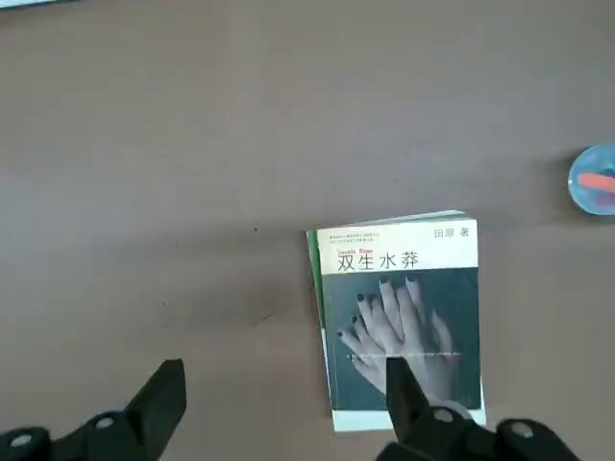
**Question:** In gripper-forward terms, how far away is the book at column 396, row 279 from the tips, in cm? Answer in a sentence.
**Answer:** In the gripper's forward direction, the gap from the tips to the book at column 396, row 279 measures 24.5 centimeters.

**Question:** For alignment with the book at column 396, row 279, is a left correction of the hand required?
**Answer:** no

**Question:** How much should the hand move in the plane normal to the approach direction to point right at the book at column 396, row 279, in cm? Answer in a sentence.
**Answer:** The in-plane displacement from the gripper axis to the book at column 396, row 279 amounts to 10.2 centimeters to the right and 2.4 centimeters down.

